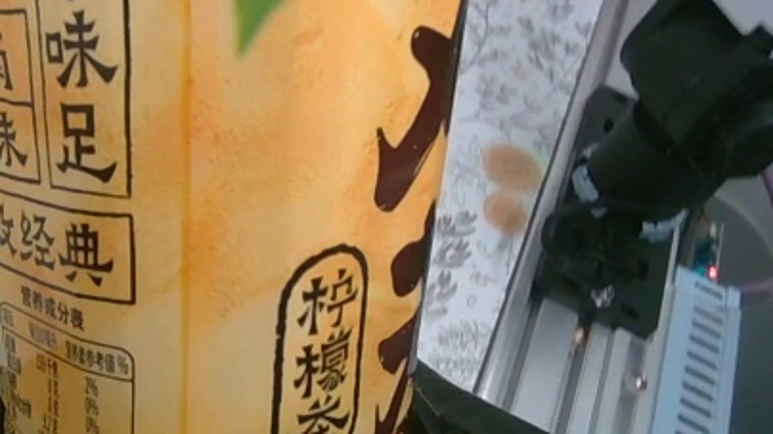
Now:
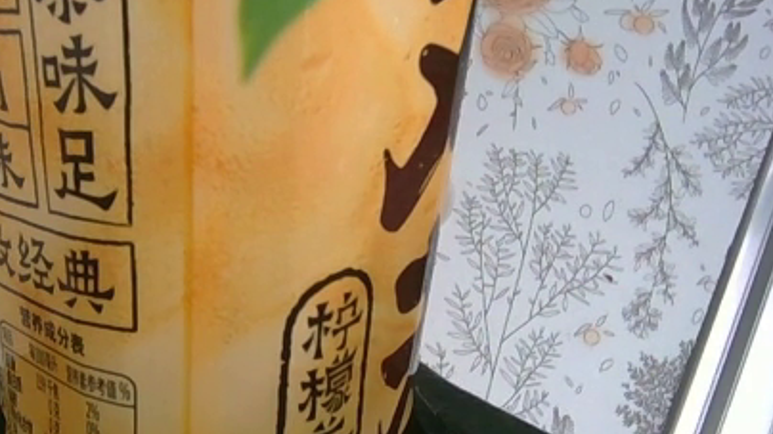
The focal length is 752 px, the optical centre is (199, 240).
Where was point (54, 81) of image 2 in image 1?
moved
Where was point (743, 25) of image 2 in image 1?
[453, 275]
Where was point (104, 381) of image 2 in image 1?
moved
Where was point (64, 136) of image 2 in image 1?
moved
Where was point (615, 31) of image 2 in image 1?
hidden
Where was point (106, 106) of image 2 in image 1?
moved
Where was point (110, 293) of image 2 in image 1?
moved
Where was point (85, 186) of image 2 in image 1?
moved
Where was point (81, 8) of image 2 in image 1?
moved
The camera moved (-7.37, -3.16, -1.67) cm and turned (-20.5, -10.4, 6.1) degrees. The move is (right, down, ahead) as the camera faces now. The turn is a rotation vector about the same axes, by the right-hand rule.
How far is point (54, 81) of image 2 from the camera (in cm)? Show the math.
In image 1: it moved, so can't triangulate
Depth by eye ≈ 6.4 cm
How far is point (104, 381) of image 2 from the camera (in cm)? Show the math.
In image 1: it moved, so can't triangulate
Depth by eye ≈ 7.3 cm
